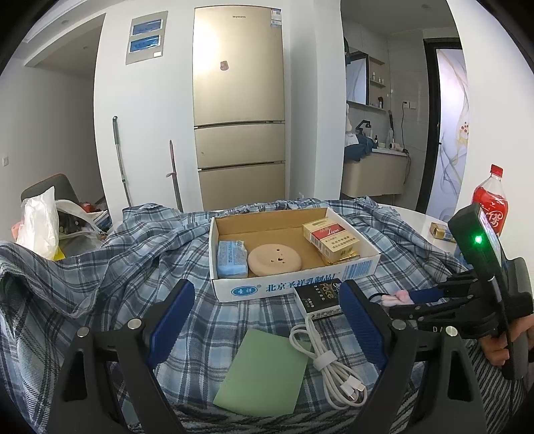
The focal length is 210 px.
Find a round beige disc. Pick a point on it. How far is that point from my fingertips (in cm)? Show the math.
Where the fingertips would meet: pixel (266, 278), depth ≈ 13.1 cm
Round beige disc: pixel (267, 259), depth ≈ 30.2 cm
Ahead = object depth - fingertip depth = 30.2 - 13.1 = 17.1 cm
Right of the fingertips ≈ 0.1 cm
Down from the fingertips ≈ 1.7 cm
Straight-line distance = √(ahead² + right² + down²) = √(17.1² + 0.1² + 1.7²) = 17.2 cm
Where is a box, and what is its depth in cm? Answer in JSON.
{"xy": [332, 240], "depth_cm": 30.3}
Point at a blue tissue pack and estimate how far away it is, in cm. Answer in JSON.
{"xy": [232, 265], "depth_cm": 27.6}
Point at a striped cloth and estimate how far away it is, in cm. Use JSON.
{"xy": [106, 286], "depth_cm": 21.6}
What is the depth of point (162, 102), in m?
1.217
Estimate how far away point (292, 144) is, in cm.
165.1
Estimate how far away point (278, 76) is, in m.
0.954
